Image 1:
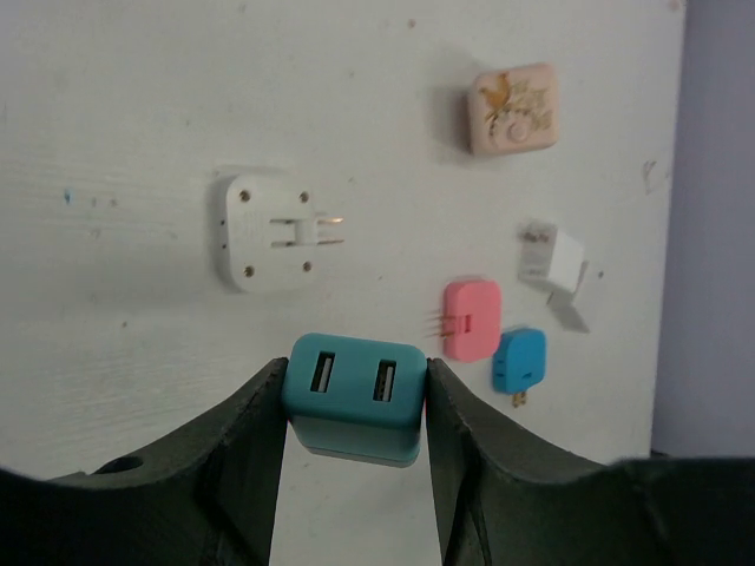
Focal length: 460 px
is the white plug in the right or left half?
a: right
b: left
a
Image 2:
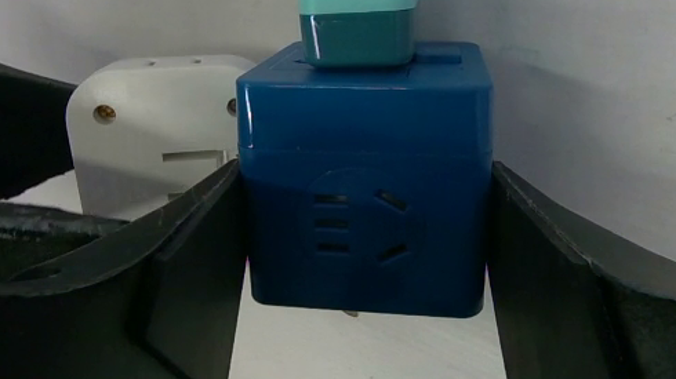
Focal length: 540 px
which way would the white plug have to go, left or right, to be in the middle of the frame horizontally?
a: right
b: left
a
